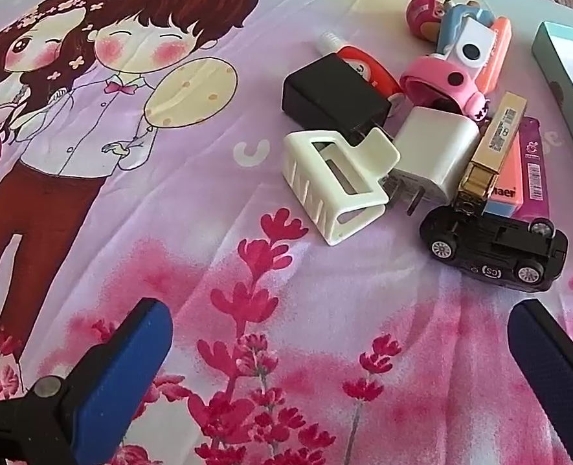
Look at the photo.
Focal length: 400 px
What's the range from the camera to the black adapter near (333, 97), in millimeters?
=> Approximately 209 millimeters.
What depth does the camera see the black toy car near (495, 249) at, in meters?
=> Close to 0.166 meters.
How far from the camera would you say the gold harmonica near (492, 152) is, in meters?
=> Looks like 0.175 meters.
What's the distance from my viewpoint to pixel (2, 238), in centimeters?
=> 19.6 centimeters from the camera.
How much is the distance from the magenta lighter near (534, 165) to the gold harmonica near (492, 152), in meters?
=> Roughly 0.054 meters.
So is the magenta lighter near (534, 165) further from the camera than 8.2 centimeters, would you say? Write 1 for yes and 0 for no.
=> 1
